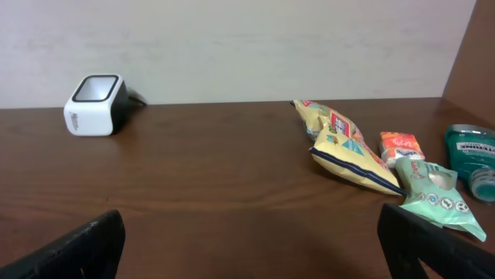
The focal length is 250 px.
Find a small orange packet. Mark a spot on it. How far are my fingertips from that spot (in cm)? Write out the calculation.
Where the fingertips would meet: pixel (244, 230), depth ≈ 9.5 cm
Small orange packet: pixel (401, 146), depth ≈ 39.2 cm
Ahead = object depth - fingertip depth = 39.2 - 9.5 = 29.7 cm
Right of the fingertips ≈ 24.5 cm
Down from the fingertips ≈ -2.3 cm
Total distance = √(ahead² + right² + down²) = √(29.7² + 24.5² + (-2.3)²) = 38.6 cm
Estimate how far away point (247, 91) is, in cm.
60.3
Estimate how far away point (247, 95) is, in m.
0.61
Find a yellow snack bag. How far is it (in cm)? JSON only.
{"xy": [345, 147], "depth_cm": 32.2}
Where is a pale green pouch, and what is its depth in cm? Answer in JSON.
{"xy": [435, 196], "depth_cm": 29.2}
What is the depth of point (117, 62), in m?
0.55
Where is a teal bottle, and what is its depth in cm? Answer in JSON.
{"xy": [472, 161], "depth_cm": 35.0}
